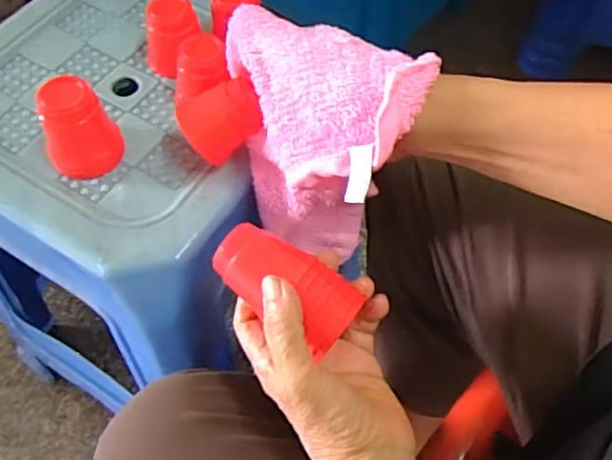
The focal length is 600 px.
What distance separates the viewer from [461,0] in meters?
1.239

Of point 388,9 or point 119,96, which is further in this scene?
point 388,9

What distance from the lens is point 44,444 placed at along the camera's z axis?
0.829 metres

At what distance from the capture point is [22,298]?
0.647 metres

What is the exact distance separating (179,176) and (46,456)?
57.6cm

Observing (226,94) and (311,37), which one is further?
(226,94)

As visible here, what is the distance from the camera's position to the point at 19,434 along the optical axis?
83.3 centimetres

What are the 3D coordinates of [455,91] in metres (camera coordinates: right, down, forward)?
(0.081, -0.075, 0.326)

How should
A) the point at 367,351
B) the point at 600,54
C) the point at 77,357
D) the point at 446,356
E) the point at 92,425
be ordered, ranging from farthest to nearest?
the point at 600,54 → the point at 92,425 → the point at 77,357 → the point at 446,356 → the point at 367,351

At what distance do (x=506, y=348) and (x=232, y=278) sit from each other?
0.196 m

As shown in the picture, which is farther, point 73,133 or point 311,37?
point 73,133

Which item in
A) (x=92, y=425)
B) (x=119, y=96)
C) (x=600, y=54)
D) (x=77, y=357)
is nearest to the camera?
(x=119, y=96)

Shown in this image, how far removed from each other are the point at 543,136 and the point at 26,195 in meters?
0.344

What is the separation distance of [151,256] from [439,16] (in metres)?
1.027

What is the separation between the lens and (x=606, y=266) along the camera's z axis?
0.402m

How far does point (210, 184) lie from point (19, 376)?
0.616 metres

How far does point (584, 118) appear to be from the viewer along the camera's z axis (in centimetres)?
30.3

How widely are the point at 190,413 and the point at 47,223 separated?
0.551 ft

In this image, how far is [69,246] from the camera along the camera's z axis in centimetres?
41.1

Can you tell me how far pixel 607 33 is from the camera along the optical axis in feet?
3.671

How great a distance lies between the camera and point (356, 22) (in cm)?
117.8

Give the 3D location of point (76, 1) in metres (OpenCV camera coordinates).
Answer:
(-0.202, -0.202, 0.533)

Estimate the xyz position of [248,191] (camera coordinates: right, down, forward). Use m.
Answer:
(-0.042, -0.028, 0.445)
